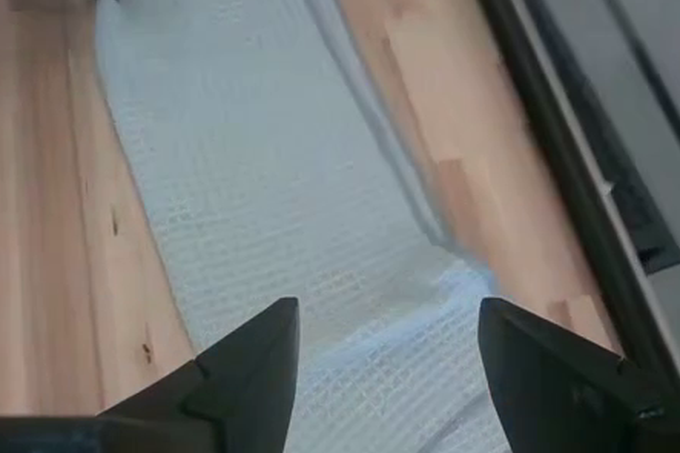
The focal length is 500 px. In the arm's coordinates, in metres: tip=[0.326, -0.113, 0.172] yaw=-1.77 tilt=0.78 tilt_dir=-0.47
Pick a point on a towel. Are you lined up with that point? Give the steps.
Towel: pixel (266, 152)
Spot straight below the gripper: (278, 386)
Error right in the image ≈ -0.016 m
Error up in the image ≈ 0.148 m
Image right, in the arm's axes = (cos(yaw), sin(yaw)) = (cos(-1.77), sin(-1.77)) = (-0.198, -0.980)
Image up, in the arm's axes = (-sin(yaw), cos(yaw)) = (0.980, -0.198)
Move = error right × image right + error up × image up = -0.016 × (-0.198, -0.980) + 0.148 × (0.980, -0.198) = (0.148, -0.014) m
New position = tip + move = (0.326, -0.113) + (0.148, -0.014) = (0.474, -0.127) m
Length of the move = √(0.148² + (-0.014)²) = 0.149 m
Lined up (within 0.02 m)? 0.149 ≥ 0.02, so no
